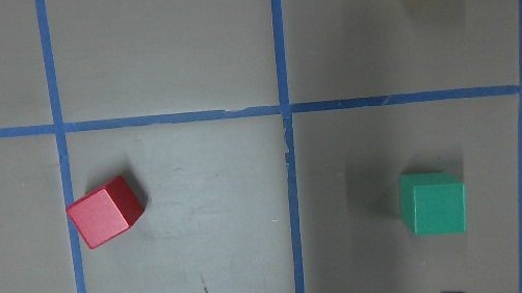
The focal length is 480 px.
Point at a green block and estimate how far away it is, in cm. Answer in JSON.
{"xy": [433, 195], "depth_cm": 45.8}
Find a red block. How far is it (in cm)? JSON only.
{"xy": [109, 209], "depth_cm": 47.2}
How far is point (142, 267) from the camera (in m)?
0.528
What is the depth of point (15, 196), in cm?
51.9
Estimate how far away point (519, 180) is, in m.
0.502
